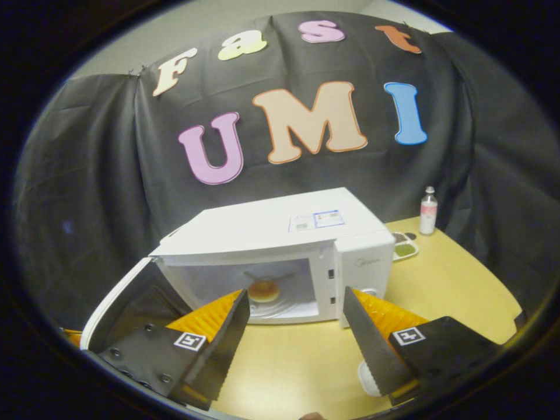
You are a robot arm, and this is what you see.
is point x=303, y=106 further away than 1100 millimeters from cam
no
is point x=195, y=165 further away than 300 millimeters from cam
yes
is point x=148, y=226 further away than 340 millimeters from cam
yes
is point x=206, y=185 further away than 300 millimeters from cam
yes
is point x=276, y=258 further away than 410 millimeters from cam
no
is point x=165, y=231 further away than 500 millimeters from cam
yes
